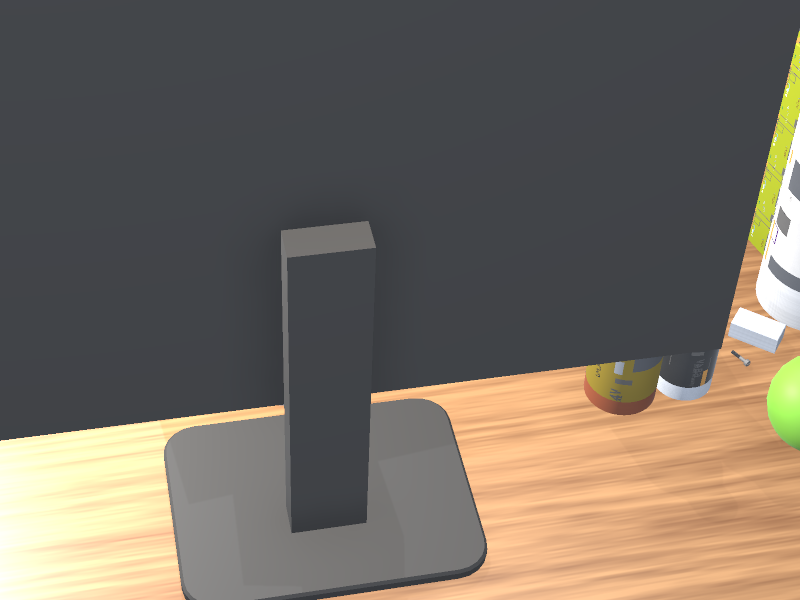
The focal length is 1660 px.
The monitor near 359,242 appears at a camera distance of 1018mm.
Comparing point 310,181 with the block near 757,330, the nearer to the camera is point 310,181.
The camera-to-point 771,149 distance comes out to 1382mm.
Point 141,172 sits 972mm from the camera.
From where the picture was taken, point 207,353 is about 1087mm away.
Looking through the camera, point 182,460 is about 1239mm away.
